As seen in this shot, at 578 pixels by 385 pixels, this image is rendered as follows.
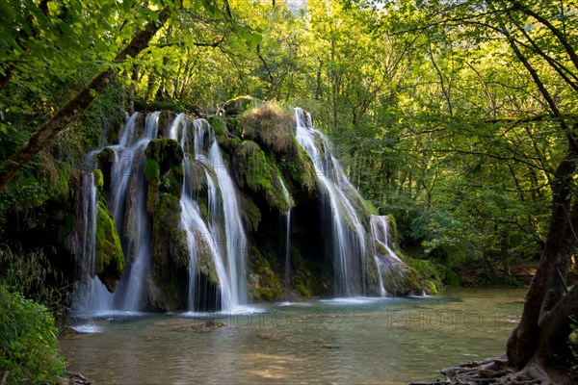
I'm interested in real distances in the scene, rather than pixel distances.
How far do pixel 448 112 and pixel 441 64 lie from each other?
0.77 m

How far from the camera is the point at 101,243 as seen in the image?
9914 millimetres

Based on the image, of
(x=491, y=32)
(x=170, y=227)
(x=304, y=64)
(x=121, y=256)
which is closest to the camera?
(x=491, y=32)

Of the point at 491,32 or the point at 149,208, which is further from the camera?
the point at 149,208

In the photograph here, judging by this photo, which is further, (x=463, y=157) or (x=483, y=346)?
(x=483, y=346)

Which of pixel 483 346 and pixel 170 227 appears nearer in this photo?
pixel 483 346

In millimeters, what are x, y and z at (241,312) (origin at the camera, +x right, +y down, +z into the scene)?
(-1301, 3272, 11805)

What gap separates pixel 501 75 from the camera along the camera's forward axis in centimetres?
835

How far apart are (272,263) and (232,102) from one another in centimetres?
735

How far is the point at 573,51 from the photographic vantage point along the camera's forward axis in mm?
4777

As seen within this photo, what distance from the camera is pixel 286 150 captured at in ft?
56.7

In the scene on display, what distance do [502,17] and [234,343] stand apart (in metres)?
6.41

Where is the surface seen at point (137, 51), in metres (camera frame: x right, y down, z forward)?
(-1.91, -1.77, 5.44)

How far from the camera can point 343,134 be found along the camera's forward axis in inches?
1001

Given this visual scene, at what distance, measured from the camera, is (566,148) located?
5.32 metres

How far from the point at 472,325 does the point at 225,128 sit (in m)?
10.7

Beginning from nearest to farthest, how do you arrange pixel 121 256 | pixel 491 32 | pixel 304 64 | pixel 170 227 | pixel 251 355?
pixel 491 32 → pixel 251 355 → pixel 121 256 → pixel 170 227 → pixel 304 64

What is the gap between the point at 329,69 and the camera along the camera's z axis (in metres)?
25.5

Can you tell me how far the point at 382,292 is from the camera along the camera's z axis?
17.6m

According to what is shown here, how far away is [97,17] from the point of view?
4.62 m

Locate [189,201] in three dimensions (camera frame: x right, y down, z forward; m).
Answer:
(-3.01, 0.28, 13.07)

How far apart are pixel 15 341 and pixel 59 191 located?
5182mm

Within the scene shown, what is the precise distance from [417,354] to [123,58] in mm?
6278
